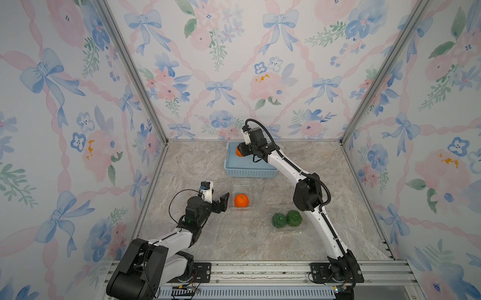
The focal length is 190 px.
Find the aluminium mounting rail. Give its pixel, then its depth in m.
(370, 283), 0.743 m
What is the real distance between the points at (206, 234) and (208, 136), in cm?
63.4
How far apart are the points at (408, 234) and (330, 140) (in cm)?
66.4
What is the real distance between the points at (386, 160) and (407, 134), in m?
0.16
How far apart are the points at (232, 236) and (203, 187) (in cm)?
27.8
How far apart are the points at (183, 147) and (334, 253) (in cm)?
97.7
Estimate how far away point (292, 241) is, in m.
0.84
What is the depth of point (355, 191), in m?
1.00
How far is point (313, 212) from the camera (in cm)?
67.5
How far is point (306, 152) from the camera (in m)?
1.17
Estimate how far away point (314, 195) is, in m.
0.69
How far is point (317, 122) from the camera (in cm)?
116.4
